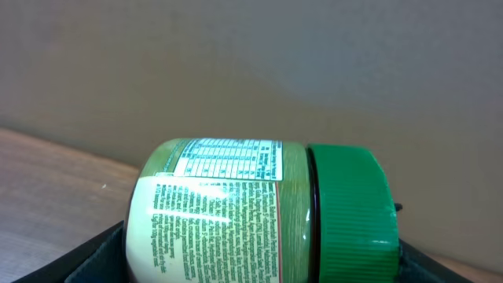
Up/down (gripper camera) from the gripper's centerline to the jar at 255,211	Up
TCP lateral offset to the jar at 255,211	0.2 centimetres right
